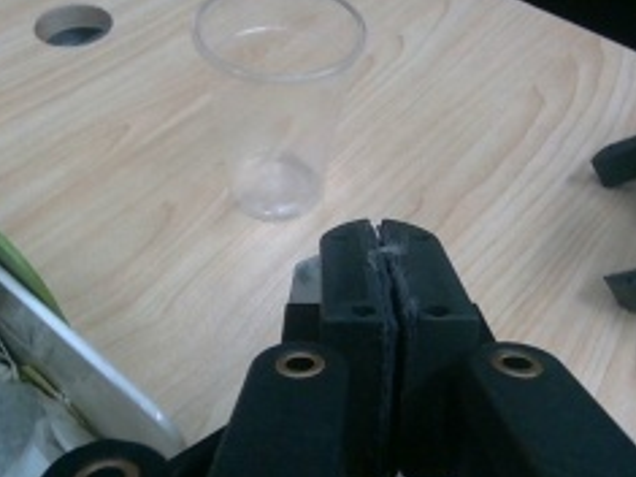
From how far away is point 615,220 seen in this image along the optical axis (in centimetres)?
31.5

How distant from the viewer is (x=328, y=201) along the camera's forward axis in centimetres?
31.1

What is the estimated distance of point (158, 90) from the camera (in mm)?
358

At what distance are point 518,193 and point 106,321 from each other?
8.73 inches

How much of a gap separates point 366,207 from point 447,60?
14.8 centimetres

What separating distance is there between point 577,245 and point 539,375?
0.25m

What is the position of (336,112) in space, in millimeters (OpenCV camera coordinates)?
(8, -54, 256)

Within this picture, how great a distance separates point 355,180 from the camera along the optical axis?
322 millimetres

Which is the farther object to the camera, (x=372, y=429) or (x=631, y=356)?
(x=631, y=356)

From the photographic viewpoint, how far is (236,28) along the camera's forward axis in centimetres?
26.8

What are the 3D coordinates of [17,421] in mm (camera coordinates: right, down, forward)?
(-92, 56, 178)

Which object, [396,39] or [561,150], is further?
[396,39]

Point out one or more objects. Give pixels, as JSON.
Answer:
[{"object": "clear empty plastic cup", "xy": [277, 90]}]

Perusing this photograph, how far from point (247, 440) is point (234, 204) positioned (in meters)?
0.25

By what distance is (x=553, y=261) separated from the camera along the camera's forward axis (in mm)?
295

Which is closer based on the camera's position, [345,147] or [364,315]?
[364,315]

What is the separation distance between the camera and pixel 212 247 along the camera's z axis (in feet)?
0.94

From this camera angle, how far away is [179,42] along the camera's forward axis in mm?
391
